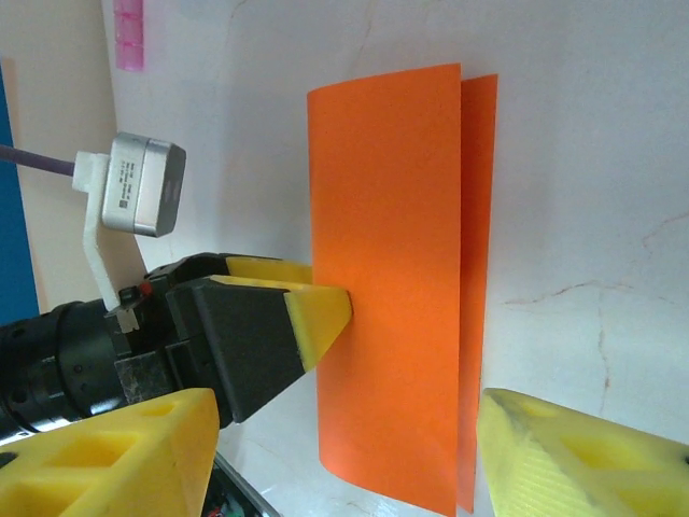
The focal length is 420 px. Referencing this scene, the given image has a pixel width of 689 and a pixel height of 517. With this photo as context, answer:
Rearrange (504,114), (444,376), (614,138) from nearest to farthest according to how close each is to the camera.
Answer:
(614,138) → (504,114) → (444,376)

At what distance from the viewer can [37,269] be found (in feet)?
2.002

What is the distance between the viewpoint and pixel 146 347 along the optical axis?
0.576 feet

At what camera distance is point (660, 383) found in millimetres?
134

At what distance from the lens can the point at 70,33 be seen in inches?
24.13

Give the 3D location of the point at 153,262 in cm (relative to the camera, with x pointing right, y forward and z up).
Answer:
(-25.5, 57.0, -0.5)

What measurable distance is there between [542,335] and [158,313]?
0.529 ft

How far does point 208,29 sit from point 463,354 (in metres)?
0.332

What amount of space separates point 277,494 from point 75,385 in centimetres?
24.1

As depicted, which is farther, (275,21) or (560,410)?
(275,21)

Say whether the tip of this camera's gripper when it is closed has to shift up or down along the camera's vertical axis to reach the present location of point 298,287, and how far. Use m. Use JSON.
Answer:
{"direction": "up", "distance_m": 0.021}

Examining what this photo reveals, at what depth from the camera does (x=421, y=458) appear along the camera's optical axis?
0.658 feet

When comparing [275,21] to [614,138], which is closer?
[614,138]

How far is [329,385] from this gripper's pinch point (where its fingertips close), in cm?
13.8

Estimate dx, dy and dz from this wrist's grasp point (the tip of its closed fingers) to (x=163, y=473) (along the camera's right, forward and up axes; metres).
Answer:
(-0.031, -0.025, -0.001)

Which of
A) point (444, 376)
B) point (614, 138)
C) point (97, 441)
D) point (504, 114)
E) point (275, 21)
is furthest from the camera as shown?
point (275, 21)

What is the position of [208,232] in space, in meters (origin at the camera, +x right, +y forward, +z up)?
(-0.129, 0.407, 0.025)

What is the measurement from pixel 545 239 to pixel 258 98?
22.7 cm

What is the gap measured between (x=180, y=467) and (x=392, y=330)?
13.3 centimetres

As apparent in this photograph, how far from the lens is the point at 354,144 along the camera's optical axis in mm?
196

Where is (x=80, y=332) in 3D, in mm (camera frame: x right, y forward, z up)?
(-118, 189, -33)

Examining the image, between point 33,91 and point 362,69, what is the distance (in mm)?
598

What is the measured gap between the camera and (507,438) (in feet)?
0.256

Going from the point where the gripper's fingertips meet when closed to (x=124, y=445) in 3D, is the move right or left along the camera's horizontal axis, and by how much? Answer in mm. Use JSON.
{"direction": "left", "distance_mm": 39}

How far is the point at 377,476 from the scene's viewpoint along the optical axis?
0.715 feet

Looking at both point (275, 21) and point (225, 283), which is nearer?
point (225, 283)

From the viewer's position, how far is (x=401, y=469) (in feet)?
0.684
